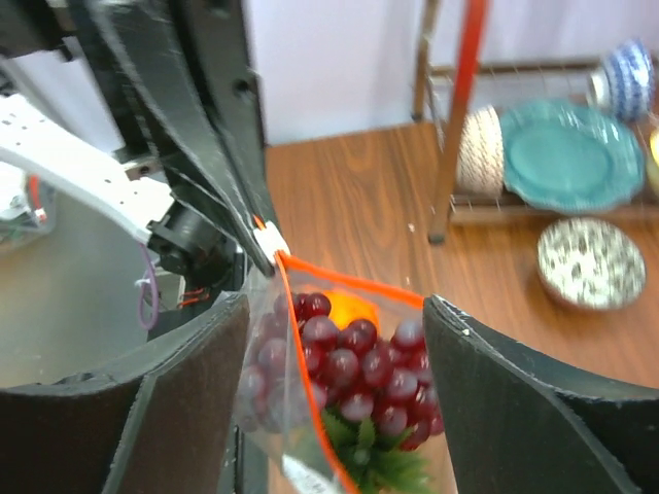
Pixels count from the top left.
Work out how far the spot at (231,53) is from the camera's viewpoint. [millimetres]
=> roughly 161 millimetres
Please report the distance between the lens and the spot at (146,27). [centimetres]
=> roughly 14.3 centimetres
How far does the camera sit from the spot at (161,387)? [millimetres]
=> roughly 76 millimetres
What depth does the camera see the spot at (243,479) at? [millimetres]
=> roughly 441 millimetres
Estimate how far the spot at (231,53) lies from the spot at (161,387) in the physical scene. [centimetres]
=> roughly 13.6 centimetres
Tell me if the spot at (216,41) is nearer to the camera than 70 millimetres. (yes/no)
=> no
